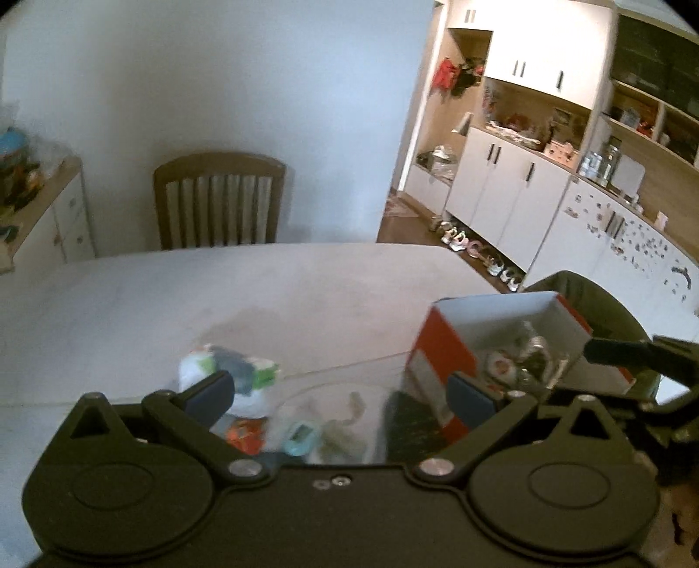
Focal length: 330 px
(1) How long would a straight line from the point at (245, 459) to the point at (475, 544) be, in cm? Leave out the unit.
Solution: 5.0
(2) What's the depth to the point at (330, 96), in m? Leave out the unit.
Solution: 1.040
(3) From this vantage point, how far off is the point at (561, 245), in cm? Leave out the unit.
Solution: 172.8
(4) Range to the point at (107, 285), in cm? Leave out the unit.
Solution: 42.3
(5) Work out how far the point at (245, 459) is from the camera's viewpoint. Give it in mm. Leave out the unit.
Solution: 63
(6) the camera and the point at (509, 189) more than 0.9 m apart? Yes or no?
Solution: yes
